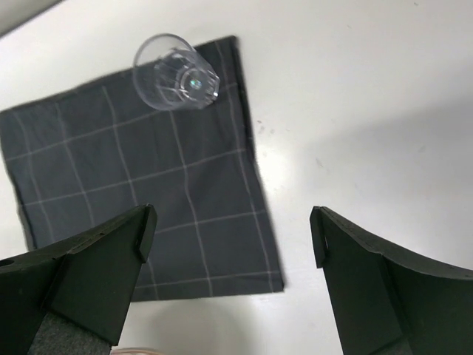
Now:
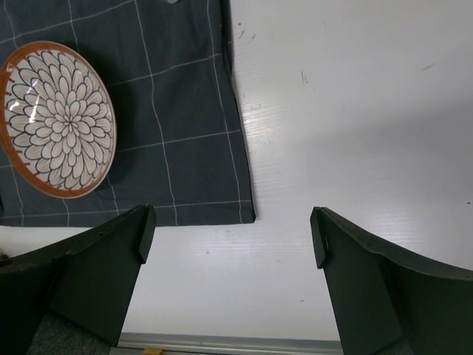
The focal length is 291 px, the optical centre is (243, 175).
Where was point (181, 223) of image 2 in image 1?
[216, 294]
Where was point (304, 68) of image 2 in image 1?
[316, 156]
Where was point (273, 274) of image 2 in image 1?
[306, 338]
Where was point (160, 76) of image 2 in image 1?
[192, 168]
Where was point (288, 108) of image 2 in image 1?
[306, 189]
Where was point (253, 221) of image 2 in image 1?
[282, 289]
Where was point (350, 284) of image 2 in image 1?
on the gripper
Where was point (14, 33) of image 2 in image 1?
[65, 137]
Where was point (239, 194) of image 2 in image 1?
[268, 266]
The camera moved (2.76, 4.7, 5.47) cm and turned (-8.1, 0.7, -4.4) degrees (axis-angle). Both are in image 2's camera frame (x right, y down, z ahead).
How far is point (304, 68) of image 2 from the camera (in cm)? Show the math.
Match in image 1: (316, 156)
Lens distortion: small
With the camera's turn undone = (316, 156) rotated by (8.1, -0.7, 4.4) degrees = (316, 120)
Disparity in y = 120 - 68 = 52 px
Pixels from centre = 120 - 175 = -55 px
Depth = (focal length * move down - pixels from centre * move ahead) / disparity = (291 * 4.7 - (-55) * 5.47) / 52 = (1367.7 - (-300.85)) / 52 = 1668.55 / 52 = 32.1 cm
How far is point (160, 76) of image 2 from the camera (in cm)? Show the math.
Match in image 1: (192, 168)
Lens distortion: small
With the camera's turn undone = (192, 168) rotated by (8.1, -0.7, 4.4) degrees = (190, 122)
Disparity in y = 122 - 76 = 46 px
Pixels from centre = 122 - 175 = -53 px
Depth = (focal length * move down - pixels from centre * move ahead) / disparity = (291 * 4.7 - (-53) * 5.47) / 46 = (1367.7 - (-289.91)) / 46 = 1657.61 / 46 = 36.0 cm
